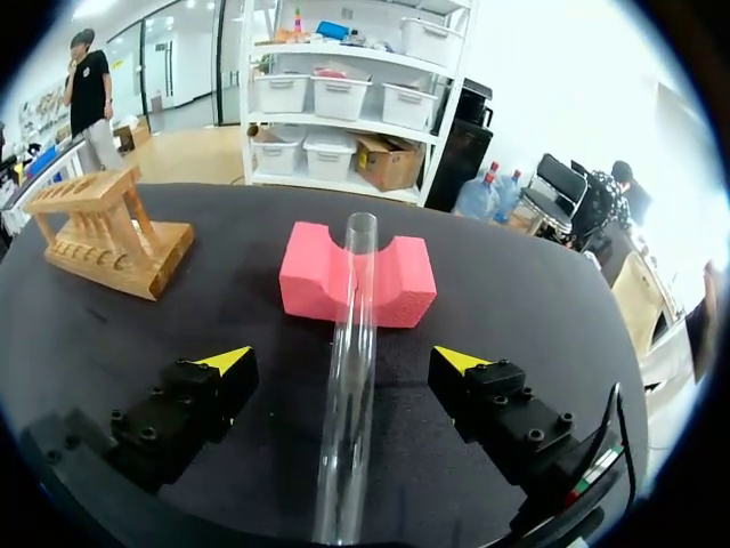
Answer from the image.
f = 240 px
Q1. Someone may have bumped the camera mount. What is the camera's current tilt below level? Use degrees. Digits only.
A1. 48

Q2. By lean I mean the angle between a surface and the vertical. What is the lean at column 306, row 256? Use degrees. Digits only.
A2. 85

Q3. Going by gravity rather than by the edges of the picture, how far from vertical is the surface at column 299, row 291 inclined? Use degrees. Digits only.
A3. 3

